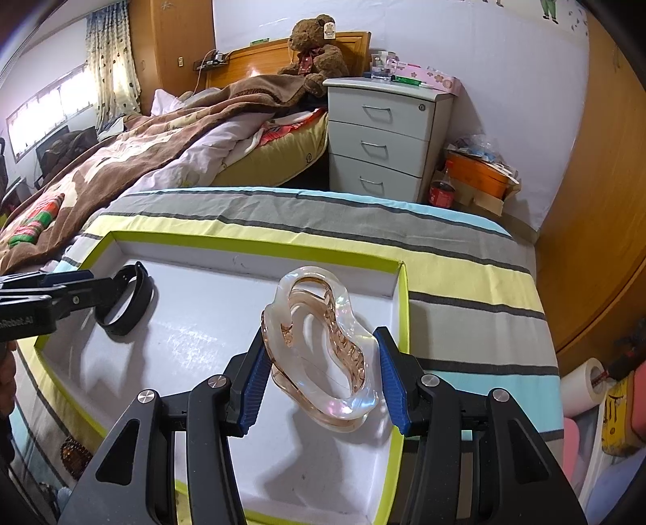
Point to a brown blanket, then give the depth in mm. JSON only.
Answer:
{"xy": [141, 161], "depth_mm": 577}

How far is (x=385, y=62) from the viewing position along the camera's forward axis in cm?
77.3

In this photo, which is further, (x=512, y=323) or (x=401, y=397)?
(x=512, y=323)

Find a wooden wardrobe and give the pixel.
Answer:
(597, 201)

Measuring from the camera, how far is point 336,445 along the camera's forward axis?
0.11m

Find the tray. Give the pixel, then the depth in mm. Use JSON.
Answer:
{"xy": [258, 248], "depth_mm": 166}

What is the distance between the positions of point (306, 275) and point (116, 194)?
23.61 inches

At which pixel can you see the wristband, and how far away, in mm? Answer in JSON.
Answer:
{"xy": [133, 299], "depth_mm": 147}

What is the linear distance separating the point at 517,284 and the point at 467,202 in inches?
33.57

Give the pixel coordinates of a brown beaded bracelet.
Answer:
(74,452)

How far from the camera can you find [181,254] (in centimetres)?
18.4

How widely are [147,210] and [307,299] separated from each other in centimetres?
27.4

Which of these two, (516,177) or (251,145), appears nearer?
(251,145)

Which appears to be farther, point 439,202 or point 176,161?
point 439,202

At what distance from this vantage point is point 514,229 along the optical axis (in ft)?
3.25

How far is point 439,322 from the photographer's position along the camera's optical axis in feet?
0.51

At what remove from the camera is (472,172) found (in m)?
0.81

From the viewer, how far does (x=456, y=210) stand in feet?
2.94

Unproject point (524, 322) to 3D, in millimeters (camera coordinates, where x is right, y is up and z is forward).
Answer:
(162, -41, 147)

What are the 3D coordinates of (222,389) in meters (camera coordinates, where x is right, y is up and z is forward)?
(-0.033, -0.039, 0.071)

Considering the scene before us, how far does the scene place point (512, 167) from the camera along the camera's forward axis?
0.83 meters

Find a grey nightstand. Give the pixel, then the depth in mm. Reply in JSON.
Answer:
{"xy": [384, 137], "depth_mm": 742}

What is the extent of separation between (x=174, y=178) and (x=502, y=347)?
652mm
